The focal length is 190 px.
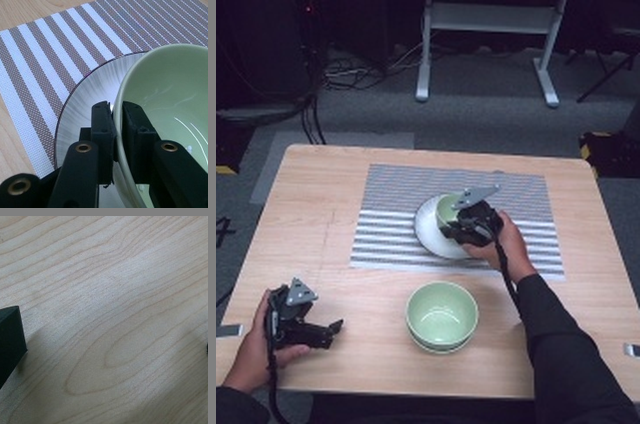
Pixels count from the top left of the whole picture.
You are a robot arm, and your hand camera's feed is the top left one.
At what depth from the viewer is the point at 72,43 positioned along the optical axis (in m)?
0.23

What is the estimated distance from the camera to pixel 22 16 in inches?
9.57

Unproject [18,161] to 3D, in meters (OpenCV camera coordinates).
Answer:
(-0.073, 0.049, 0.158)

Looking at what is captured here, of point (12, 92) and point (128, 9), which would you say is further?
point (128, 9)

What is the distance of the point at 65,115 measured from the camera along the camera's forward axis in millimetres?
148

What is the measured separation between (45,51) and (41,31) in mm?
34

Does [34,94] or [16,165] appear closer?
[16,165]

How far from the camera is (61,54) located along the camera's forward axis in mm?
217

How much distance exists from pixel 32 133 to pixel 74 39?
0.12 metres

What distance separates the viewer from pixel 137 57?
18.7 centimetres

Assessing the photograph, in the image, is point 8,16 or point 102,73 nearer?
point 102,73

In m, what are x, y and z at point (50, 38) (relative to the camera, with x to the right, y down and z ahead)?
(-0.065, -0.080, 0.228)

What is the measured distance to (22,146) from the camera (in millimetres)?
165

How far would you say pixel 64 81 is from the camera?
0.20 metres

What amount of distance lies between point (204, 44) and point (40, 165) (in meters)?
0.24

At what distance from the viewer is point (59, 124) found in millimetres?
142

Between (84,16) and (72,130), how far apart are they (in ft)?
0.56
